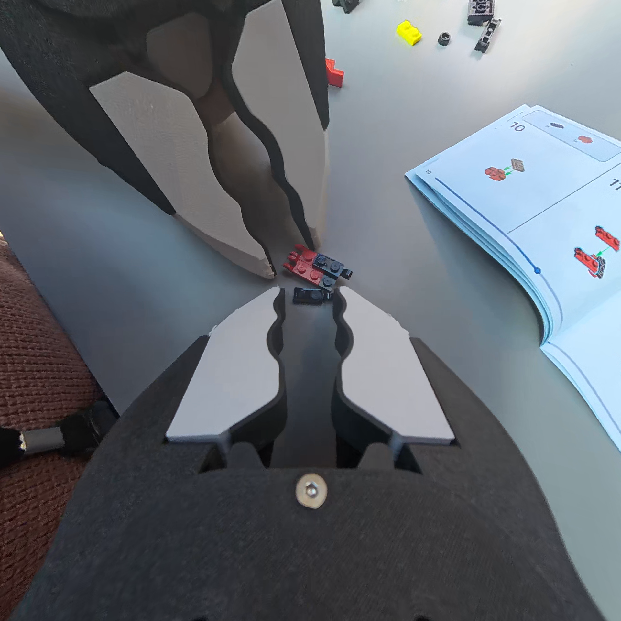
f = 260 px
(1) I want to know how far the yellow brick at x=409, y=32 is from the camera.
Solution: about 7.1 inches
(2) How much is the distance from the yellow brick at x=409, y=32 to the spot at x=188, y=278?
Solution: about 8.8 inches
(3) I want to know how far the spot at x=600, y=216 is from the camera.
Solution: about 5.3 inches
(4) Okay, the spot at x=188, y=278 versus the spot at x=365, y=78: which one's closer to the camera?
Solution: the spot at x=188, y=278
(5) Compute the depth of the loose black plate at x=310, y=295 in camera coordinates.
Solution: about 5.6 inches
(6) Could you estimate how far the spot at x=446, y=142 is from the camera?
Solution: about 6.6 inches
